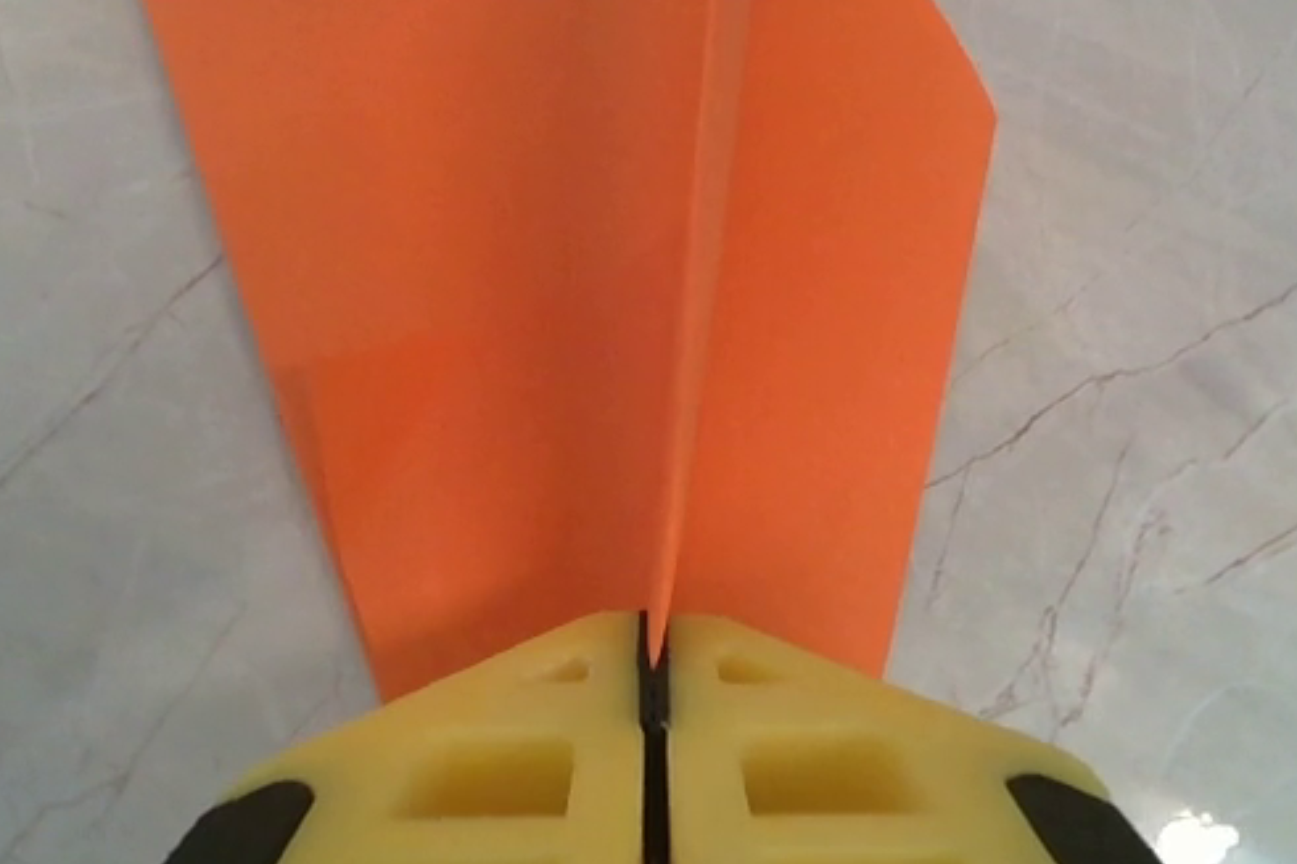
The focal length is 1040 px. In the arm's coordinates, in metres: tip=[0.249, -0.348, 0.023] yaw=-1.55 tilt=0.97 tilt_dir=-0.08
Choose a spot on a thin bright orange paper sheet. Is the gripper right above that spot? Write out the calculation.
Thin bright orange paper sheet: at (587, 125)
Going straight down, the gripper lands at: (644, 684)
Offset right in the image ≈ -0.008 m
Offset up in the image ≈ 0.061 m
Image right, in the arm's axes = (cos(yaw), sin(yaw)) = (cos(-1.55), sin(-1.55)) = (0.021, -1.000)
Image up, in the arm's axes = (-sin(yaw), cos(yaw)) = (1.000, 0.021)
Move = offset right × image right + offset up × image up = -0.008 × (0.021, -1.000) + 0.061 × (1.000, 0.021) = (0.061, 0.009) m
Goal = tip + move = (0.249, -0.348) + (0.061, 0.009) = (0.310, -0.339) m
Distance to move = √(0.061² + 0.009²) = 0.062 m
Lined up (within 0.02 m)? 0.062 ≥ 0.02, so no
